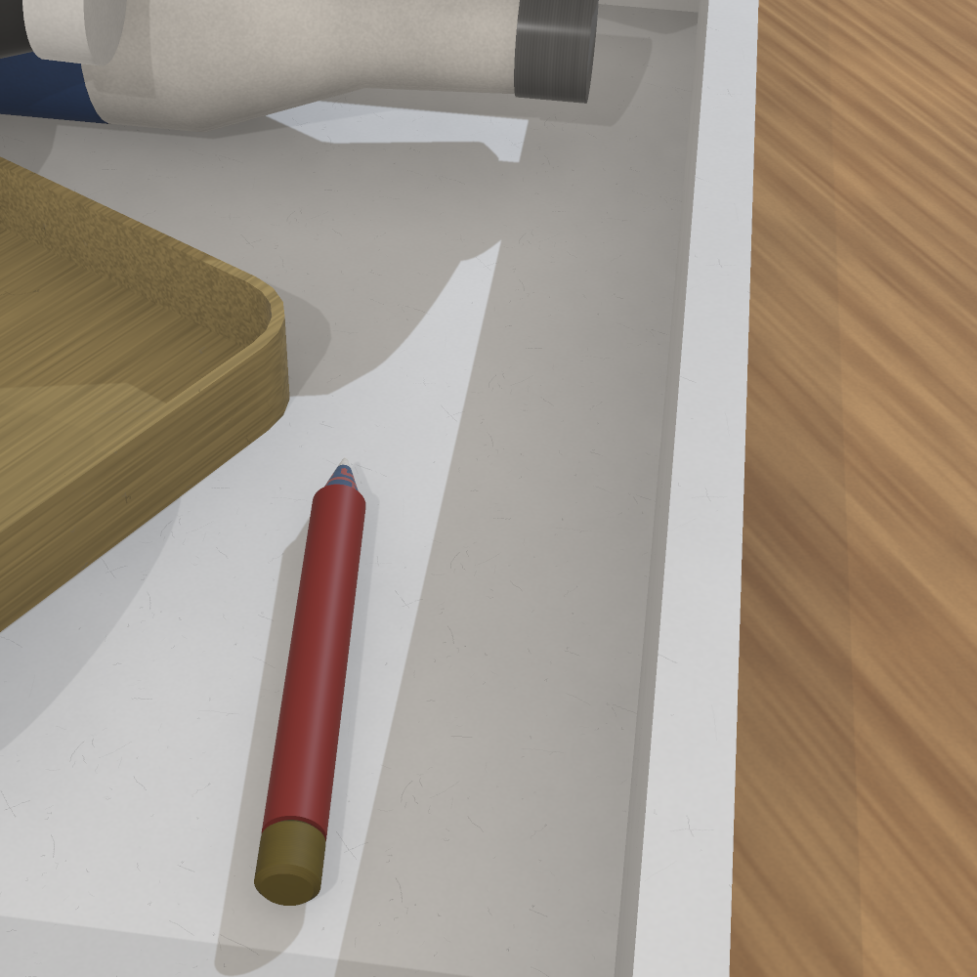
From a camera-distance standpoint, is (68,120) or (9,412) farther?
(68,120)

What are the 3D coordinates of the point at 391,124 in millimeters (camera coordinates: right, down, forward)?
(-25, -92, 441)

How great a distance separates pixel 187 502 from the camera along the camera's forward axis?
332 mm

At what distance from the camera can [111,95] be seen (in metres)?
0.409

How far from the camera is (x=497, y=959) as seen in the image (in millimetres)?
258

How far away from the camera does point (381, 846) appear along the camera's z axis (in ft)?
0.896

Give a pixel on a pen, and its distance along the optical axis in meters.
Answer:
(313,698), 0.282 meters

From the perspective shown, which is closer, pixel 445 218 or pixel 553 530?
pixel 553 530

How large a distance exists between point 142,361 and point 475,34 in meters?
0.113

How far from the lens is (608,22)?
0.487 meters

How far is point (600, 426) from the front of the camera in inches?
13.89

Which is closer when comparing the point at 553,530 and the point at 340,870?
the point at 340,870

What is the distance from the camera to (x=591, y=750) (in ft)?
0.947

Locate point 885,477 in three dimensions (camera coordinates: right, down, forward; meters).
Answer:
(0.079, -0.002, 0.348)

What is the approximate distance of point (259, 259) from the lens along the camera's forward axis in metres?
0.394

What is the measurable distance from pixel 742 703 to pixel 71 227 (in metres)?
0.181

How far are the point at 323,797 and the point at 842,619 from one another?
105mm

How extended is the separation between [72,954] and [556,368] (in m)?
0.163
